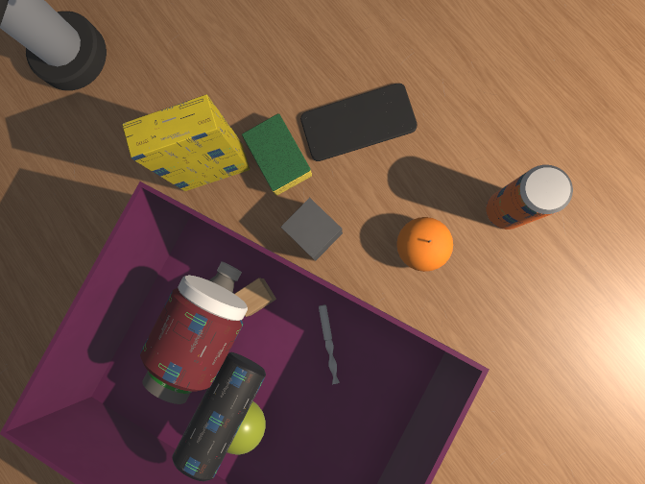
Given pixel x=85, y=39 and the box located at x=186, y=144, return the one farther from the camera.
Pixel x=85, y=39
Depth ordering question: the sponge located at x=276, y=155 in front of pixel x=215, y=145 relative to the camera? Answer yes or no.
No
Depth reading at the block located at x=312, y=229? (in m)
0.596m
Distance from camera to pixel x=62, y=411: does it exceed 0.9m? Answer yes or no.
No
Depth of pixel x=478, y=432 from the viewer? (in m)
0.615m
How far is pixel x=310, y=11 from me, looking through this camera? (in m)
0.685m
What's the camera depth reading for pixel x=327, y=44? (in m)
0.679m
